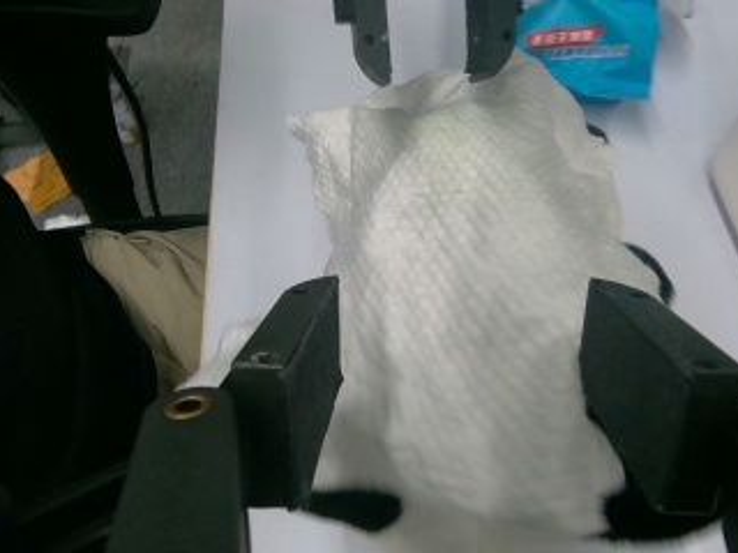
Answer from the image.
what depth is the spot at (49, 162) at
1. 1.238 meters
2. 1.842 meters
1
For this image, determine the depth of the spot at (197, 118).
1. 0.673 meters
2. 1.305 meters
2
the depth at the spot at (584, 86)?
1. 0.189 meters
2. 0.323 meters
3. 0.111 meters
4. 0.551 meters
2
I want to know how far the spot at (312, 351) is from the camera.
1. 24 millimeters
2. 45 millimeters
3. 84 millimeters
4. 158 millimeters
3
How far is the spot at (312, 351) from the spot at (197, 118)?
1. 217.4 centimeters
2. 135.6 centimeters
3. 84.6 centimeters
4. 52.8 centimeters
2
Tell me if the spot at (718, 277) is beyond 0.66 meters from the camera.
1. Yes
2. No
2
